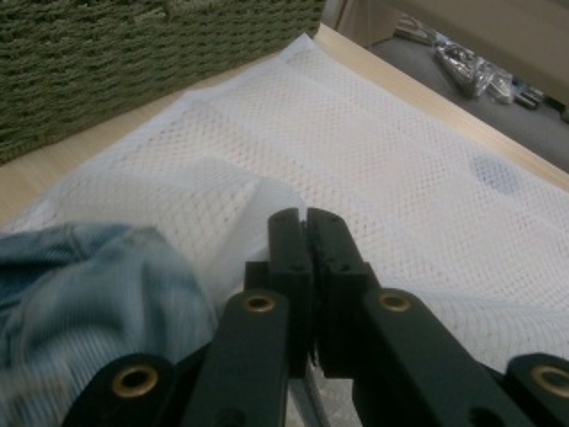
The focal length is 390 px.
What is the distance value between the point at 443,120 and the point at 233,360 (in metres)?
0.429

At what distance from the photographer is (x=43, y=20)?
0.717 feet

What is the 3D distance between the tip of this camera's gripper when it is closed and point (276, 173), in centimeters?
19.2

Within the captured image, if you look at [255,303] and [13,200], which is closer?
[255,303]

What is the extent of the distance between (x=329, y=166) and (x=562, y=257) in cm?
20.1

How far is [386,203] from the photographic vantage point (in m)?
0.312

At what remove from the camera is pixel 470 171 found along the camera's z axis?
367 millimetres

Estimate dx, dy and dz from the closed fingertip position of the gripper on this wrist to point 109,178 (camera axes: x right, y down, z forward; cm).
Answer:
(-11.2, -2.8, 12.1)

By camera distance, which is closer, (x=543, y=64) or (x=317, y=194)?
(x=317, y=194)

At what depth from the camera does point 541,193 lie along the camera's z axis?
1.218ft

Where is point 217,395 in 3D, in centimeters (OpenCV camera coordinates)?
(-0.9, 2.4, 4.9)

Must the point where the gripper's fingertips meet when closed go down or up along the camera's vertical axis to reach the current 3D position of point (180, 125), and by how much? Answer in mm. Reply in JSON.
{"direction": "up", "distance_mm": 78}

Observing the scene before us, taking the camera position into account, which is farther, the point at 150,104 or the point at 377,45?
the point at 377,45

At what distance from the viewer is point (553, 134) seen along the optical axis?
1.928m

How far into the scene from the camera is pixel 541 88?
1.322 meters

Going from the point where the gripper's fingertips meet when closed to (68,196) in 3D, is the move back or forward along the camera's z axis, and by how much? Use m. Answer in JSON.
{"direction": "forward", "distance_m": 0.119}

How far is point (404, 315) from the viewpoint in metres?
0.067

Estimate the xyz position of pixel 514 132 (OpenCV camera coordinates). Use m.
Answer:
(1.076, -0.380, 1.853)

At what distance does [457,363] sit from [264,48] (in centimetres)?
41.0

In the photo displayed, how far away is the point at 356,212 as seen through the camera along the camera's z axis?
295 mm

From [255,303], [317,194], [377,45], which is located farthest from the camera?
[377,45]

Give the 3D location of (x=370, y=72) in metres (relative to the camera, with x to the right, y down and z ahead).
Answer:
(0.099, -0.164, 0.453)

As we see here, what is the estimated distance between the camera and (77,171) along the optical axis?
25.0cm

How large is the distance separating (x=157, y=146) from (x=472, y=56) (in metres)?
2.235

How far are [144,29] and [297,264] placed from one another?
0.267m

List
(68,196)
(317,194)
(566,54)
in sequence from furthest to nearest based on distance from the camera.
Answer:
(566,54) > (317,194) > (68,196)

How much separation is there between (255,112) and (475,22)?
132.6 centimetres
